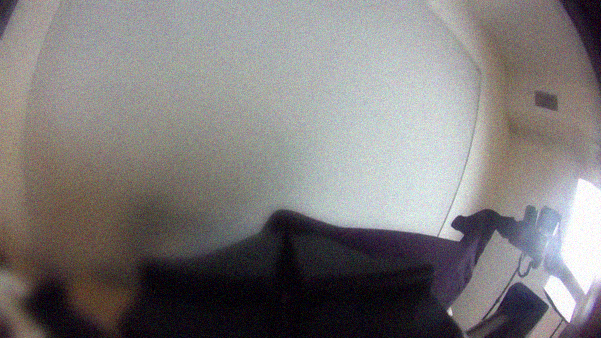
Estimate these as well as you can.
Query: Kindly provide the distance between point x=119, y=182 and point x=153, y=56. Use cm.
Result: About 32.0 cm.
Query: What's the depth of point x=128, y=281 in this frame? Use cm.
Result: About 49.0 cm.
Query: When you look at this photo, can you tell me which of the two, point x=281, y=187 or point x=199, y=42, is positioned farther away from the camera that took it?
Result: Point x=281, y=187.
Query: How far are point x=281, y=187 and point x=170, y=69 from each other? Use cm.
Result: About 40.8 cm.
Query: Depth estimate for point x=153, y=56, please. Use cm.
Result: About 37.6 cm.
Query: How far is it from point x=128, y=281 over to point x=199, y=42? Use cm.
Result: About 71.6 cm.
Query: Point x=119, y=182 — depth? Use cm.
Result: About 43.2 cm.
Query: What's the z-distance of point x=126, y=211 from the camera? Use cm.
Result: About 45.4 cm.
